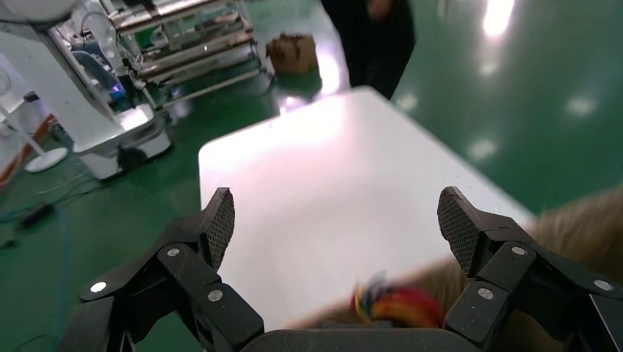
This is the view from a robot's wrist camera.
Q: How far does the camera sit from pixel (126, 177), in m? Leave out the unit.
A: 2.40
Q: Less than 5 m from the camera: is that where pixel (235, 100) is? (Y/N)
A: Y
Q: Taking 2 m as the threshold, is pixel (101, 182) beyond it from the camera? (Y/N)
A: Y
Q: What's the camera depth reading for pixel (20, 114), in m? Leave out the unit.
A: 3.26
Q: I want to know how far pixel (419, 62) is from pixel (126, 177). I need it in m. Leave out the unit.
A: 2.55
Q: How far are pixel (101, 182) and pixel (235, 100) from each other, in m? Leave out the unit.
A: 1.29
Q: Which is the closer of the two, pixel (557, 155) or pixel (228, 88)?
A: pixel (557, 155)
